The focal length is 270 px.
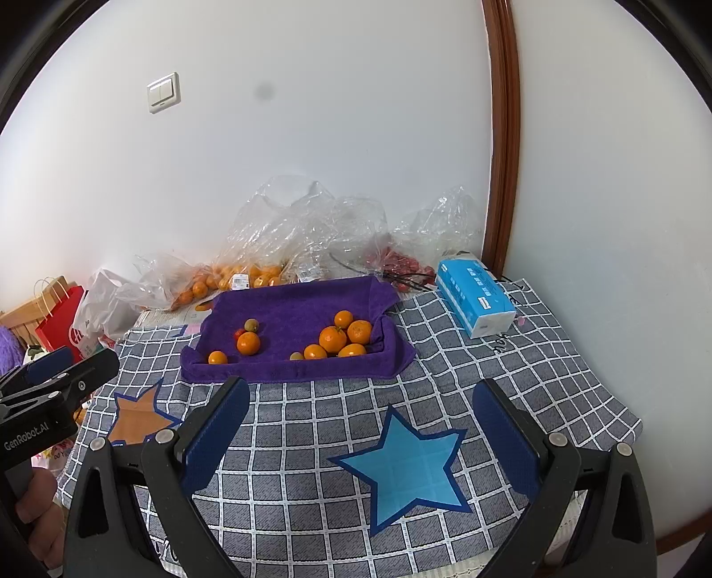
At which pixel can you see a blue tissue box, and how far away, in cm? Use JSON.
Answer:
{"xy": [474, 303], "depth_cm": 41.8}

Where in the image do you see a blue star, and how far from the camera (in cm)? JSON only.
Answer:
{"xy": [405, 467], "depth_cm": 27.9}

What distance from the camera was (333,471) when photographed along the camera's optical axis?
27.6cm

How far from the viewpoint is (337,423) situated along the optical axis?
1.100 ft

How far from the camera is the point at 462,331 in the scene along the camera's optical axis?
443 millimetres

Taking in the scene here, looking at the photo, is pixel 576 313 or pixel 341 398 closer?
pixel 341 398

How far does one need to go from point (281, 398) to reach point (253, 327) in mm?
156

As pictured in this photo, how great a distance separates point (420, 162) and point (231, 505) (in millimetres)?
728

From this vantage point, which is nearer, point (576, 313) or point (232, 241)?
point (576, 313)

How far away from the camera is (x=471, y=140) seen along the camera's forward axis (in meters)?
0.546

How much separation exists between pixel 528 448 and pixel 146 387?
55.2 cm

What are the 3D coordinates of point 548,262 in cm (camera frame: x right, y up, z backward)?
(41.6, 9.1, -50.7)

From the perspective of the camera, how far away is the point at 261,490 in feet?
0.831

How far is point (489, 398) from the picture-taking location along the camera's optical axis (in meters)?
0.094

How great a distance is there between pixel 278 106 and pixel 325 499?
692mm

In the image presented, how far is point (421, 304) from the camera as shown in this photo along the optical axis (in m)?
0.511

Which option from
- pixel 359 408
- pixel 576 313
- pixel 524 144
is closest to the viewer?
pixel 359 408

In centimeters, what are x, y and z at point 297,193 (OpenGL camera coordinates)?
(-14.8, 25.1, -58.4)

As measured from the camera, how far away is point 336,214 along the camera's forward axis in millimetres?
508
